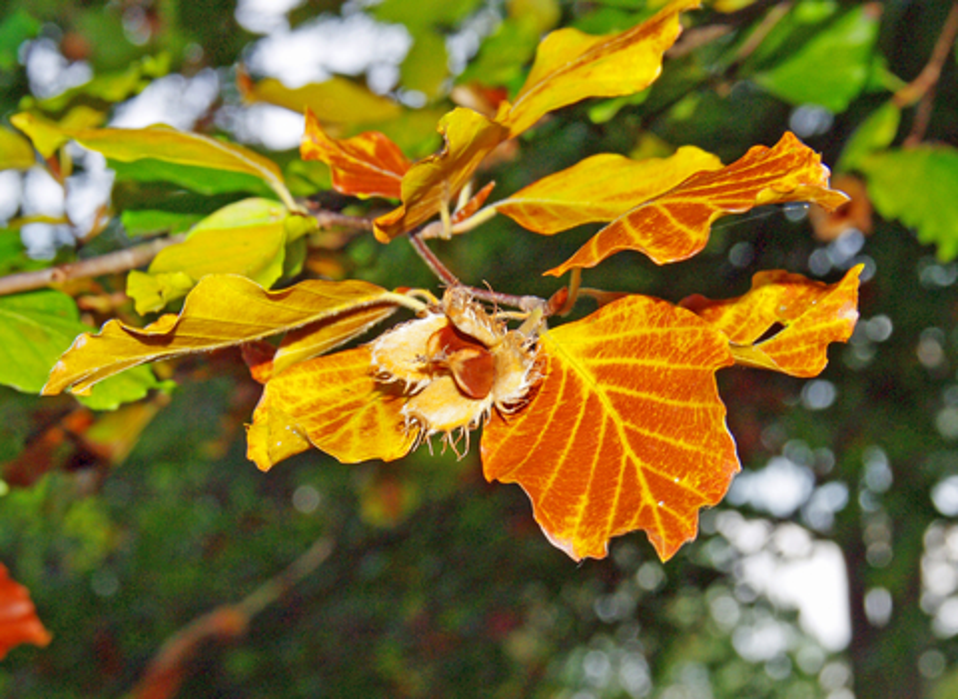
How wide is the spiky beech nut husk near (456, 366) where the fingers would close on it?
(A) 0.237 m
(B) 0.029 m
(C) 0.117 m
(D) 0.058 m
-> (B) 0.029 m
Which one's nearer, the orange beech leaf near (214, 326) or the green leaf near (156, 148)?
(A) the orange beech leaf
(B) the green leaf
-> (A) the orange beech leaf
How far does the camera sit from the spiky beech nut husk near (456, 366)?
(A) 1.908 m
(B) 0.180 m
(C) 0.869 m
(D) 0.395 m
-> (B) 0.180 m
